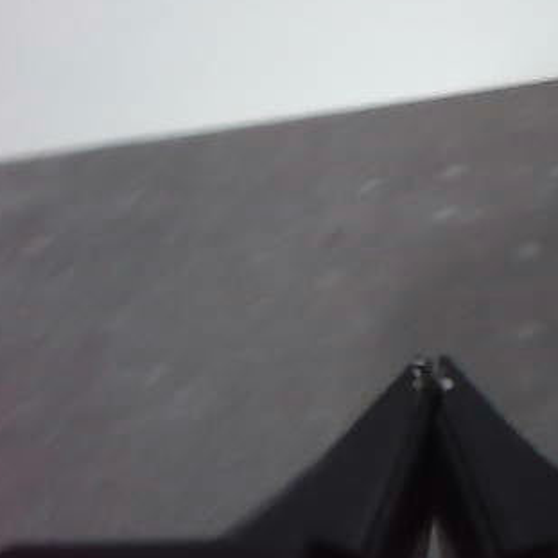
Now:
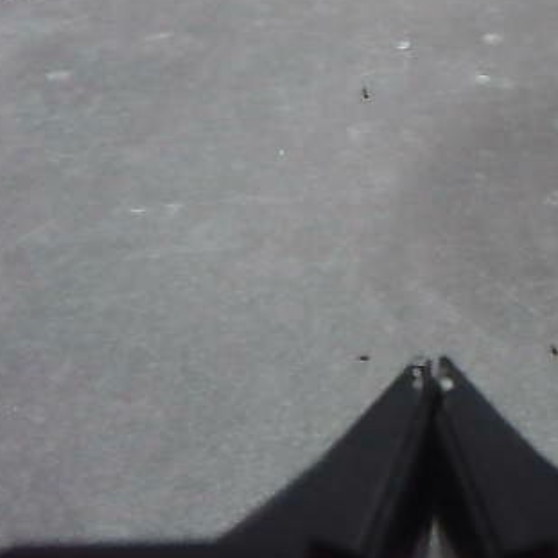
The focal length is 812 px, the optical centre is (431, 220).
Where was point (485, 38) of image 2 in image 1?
[444, 173]
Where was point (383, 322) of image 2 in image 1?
hidden
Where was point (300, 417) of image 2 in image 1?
out of view
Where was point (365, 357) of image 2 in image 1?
hidden
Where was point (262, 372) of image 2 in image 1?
hidden
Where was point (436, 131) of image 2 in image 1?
[407, 271]
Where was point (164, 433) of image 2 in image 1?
out of view
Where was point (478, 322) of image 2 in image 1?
hidden
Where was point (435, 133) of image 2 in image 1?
[406, 273]
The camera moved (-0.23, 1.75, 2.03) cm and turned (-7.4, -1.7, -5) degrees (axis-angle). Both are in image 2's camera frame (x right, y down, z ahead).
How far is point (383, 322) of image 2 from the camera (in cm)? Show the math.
Match in image 1: hidden, so can't triangulate
Depth ≈ 32.2 cm
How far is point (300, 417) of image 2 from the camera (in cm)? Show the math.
Match in image 1: out of view, so can't triangulate
Depth ≈ 28.2 cm
